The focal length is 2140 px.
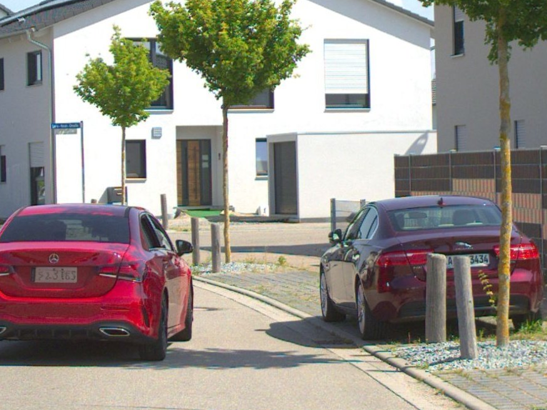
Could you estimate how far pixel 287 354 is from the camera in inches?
810

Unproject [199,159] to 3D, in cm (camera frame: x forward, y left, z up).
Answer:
(6680, 231, 140)

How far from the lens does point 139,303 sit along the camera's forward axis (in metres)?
18.4

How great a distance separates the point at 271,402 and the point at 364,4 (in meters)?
53.0

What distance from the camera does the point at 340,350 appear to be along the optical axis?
21195 millimetres

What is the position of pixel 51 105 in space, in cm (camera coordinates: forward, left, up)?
(6632, 688, 306)

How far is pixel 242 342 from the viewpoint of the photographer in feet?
71.9

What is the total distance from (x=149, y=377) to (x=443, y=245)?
4174 millimetres

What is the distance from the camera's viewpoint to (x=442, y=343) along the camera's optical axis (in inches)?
845

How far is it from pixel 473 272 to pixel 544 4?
2.40 metres

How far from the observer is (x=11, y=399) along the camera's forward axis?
15812 mm

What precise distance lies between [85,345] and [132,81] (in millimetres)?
37853

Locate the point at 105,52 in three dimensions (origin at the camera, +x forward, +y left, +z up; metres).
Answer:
(64.55, 5.06, 4.58)

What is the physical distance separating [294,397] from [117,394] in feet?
4.48

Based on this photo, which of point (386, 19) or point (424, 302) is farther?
point (386, 19)

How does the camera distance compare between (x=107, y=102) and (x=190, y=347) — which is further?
(x=107, y=102)

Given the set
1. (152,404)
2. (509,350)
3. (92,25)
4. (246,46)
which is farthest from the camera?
(92,25)

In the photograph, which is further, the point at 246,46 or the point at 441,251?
the point at 246,46

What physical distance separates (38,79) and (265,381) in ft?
167

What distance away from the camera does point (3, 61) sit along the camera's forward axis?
7084cm

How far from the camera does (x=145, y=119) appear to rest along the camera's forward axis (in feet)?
188

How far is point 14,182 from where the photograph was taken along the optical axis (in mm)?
70039

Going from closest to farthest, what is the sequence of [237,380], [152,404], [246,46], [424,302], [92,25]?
[152,404] → [237,380] → [424,302] → [246,46] → [92,25]
